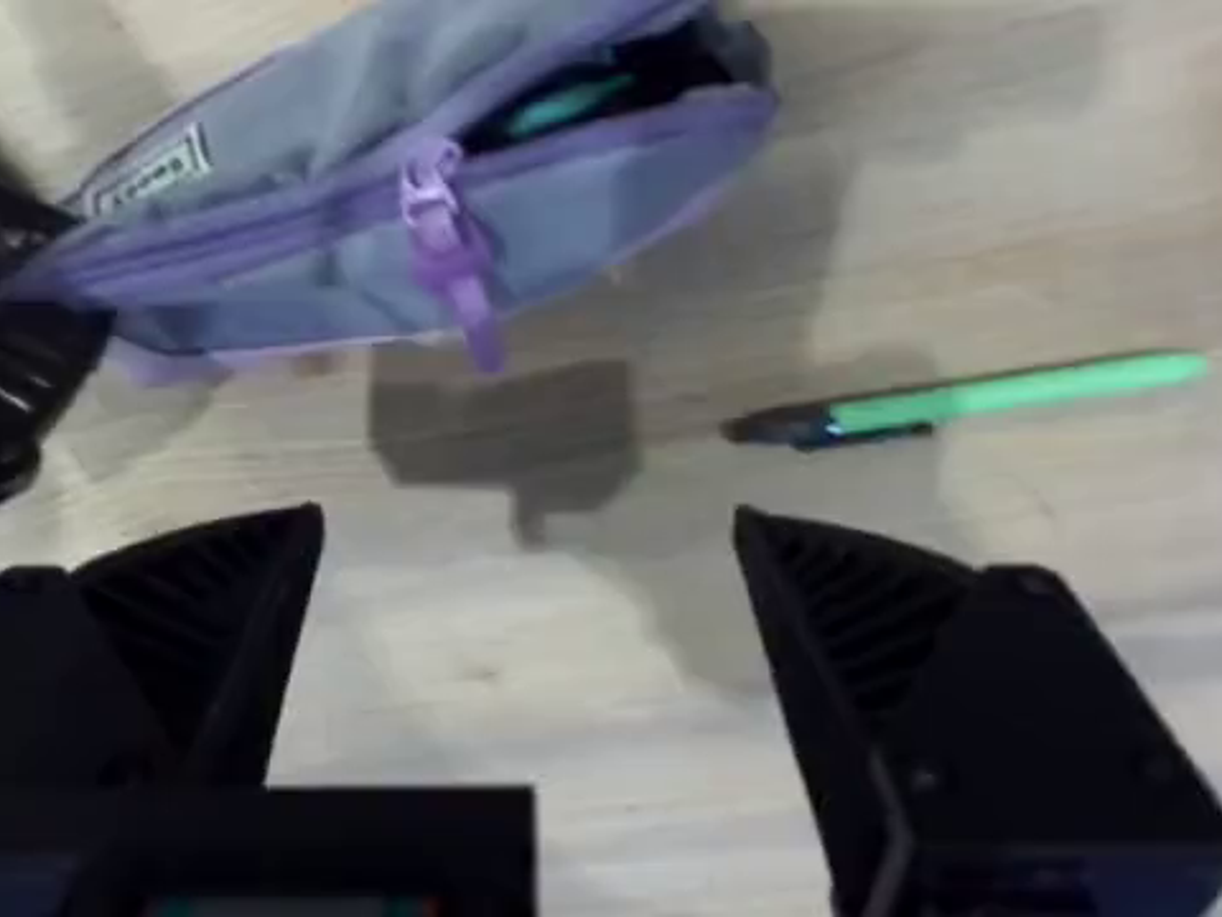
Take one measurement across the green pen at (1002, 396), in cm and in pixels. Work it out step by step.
Actual span ≈ 14.7 cm
Edges: (730, 438), (1206, 366)
Apparent span = √((1206 - 730)² + (438 - 366)²) = 481 px
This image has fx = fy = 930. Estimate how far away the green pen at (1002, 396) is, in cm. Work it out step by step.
Distance = focal length · actual span / apparent span = 930 · 14.7 / 481 = 28.4 cm
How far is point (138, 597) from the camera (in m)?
0.147
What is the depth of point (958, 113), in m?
0.283
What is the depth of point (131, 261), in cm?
22.1
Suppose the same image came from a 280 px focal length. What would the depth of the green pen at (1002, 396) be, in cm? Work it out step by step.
Distance = focal length · actual span / apparent span = 280 · 14.7 / 481 = 8.6 cm
